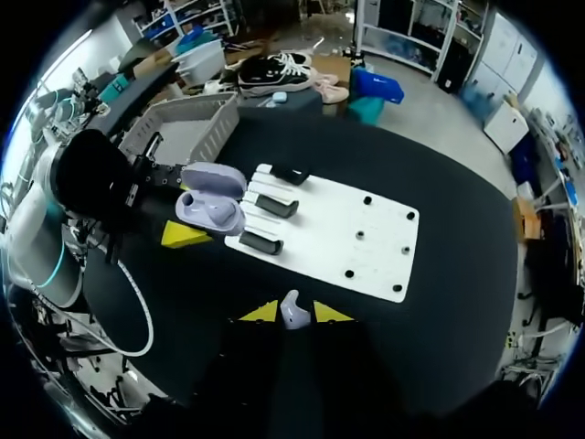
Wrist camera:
The distance between the lens and the grey basket at 183,129 is 16 in.
From the camera, the board at 339,234 is more distant than the case at 213,206 by 7 in.
The estimated depth of point 400,286 from the camera is 10 in.
Looking at point 194,161 and point 407,101, the one further back is point 407,101.
The distance from the camera to point 330,75 is 29 in.
